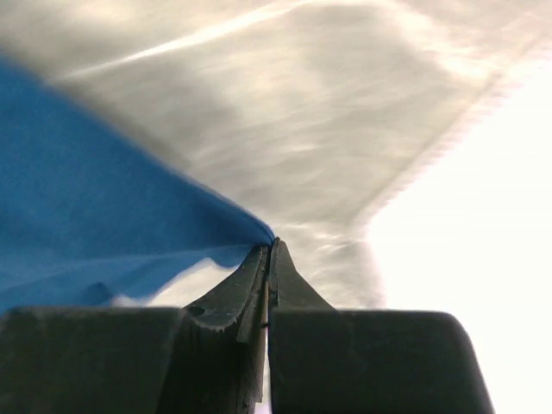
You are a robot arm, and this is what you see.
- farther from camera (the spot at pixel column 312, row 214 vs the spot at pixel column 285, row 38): spot at pixel column 312, row 214
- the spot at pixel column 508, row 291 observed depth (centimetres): 40.3
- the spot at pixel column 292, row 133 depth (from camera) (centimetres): 25.5
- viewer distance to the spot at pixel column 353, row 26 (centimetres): 22.9
